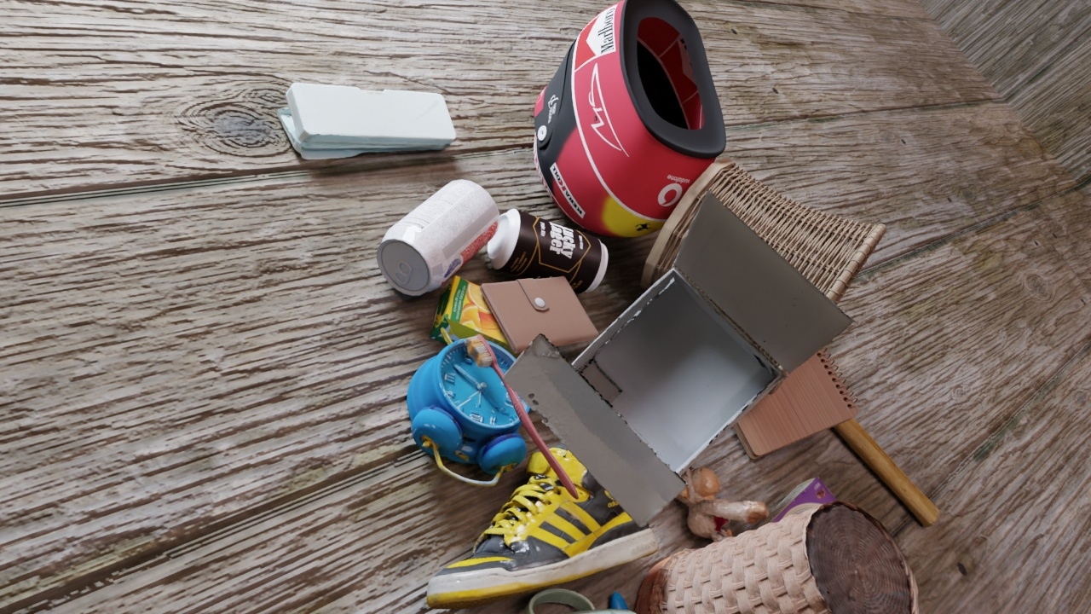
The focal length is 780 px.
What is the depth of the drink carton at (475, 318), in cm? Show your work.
Edge pixels: (430, 336), (505, 337)
Physical size parallel to the image plane ≈ 7.9 cm
Size in the image = √((505 - 430)² + (337 - 336)²) = 75 px
Distance = focal length × physical size / size in the image = 780 × 7.9 / 75 = 82.2 cm
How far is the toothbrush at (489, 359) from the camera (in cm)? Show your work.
Edge pixels: (465, 339), (578, 496)
Physical size parallel to the image plane ≈ 17.5 cm
Size in the image = √((578 - 465)² + (496 - 339)²) = 193 px
Distance = focal length × physical size / size in the image = 780 × 17.5 / 193 = 70.7 cm
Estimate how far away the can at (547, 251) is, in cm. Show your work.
Edge pixels: (492, 236), (605, 275)
Physical size parallel to the image plane ≈ 13.8 cm
Size in the image = √((605 - 492)² + (275 - 236)²) = 120 px
Distance = focal length × physical size / size in the image = 780 × 13.8 / 120 = 89.7 cm
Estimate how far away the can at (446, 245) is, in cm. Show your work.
Edge pixels: (388, 282), (489, 192)
Physical size parallel to the image plane ≈ 14.4 cm
Size in the image = √((489 - 388)² + (282 - 192)²) = 135 px
Distance = focal length × physical size / size in the image = 780 × 14.4 / 135 = 83.2 cm
